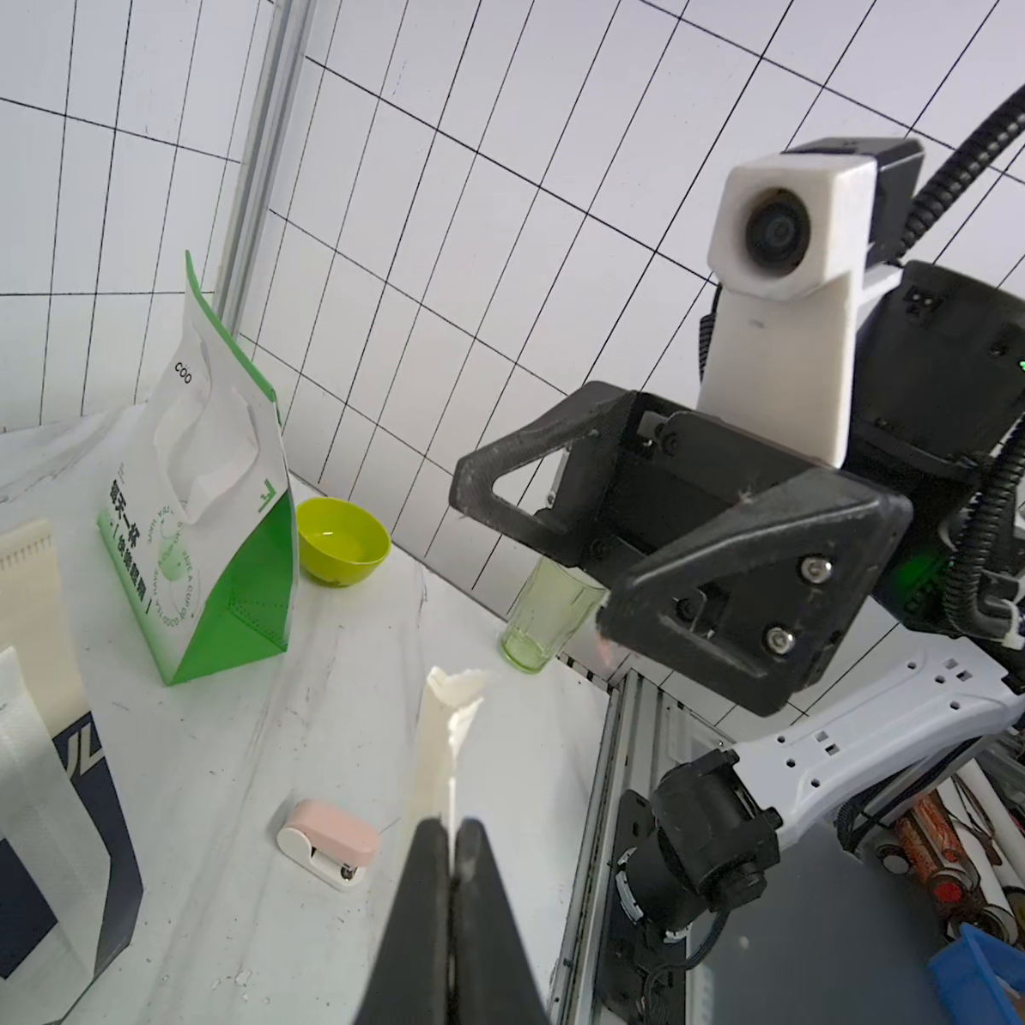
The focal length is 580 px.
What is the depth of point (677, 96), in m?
0.56
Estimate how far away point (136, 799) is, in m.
0.39
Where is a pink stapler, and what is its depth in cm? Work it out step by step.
Pixel: (327, 839)
Edge pixels: (290, 816), (367, 866)
Span in the image = √((367 - 290)² + (866 - 816)²) = 92 px
Actual span ≈ 6.3 cm
Depth = focal length · actual span / span in the image = 580 · 6.3 / 92 = 39.7 cm
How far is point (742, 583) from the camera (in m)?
0.17
